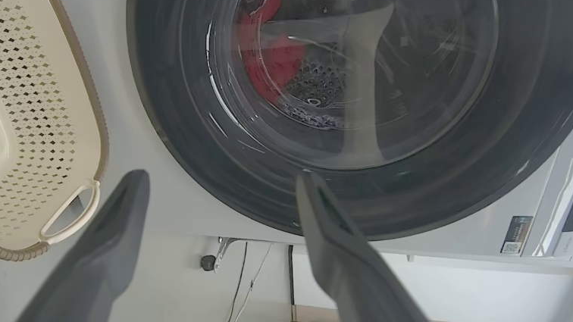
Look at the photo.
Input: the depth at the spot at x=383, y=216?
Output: 46.9 cm.
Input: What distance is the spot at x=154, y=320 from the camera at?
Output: 99.7 cm.
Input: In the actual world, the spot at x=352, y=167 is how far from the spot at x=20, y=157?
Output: 44.4 cm.
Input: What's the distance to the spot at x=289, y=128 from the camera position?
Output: 48.9 cm.
